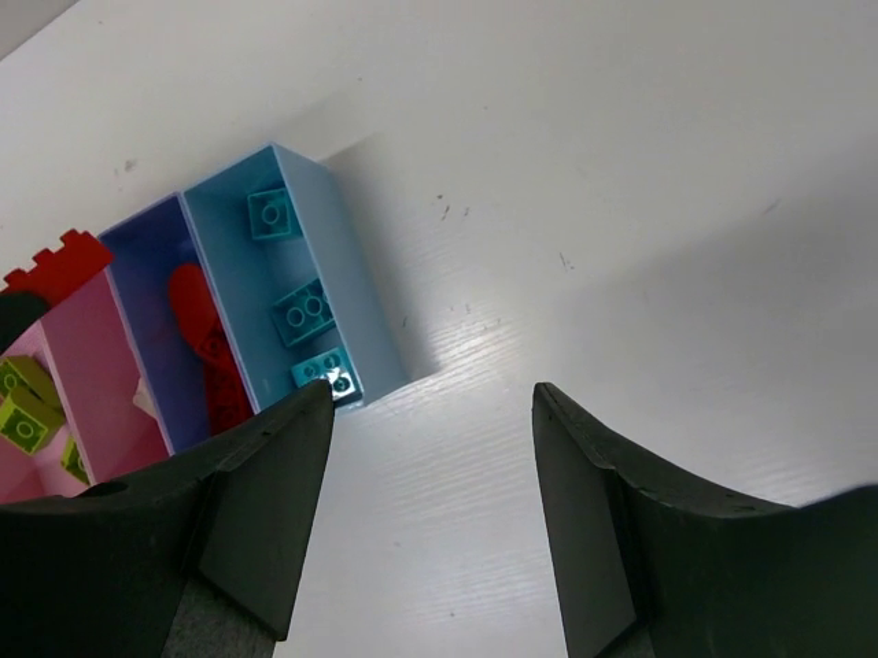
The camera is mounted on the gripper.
Before grasping the red lego located at x=62, y=270, should you move the gripper right? Write 1 for yes and 0 for no.
=> 0
Along the gripper's axis, how far is the red lego located at x=62, y=270 ahead of the jaws?
=> I'd say 4.5 inches.
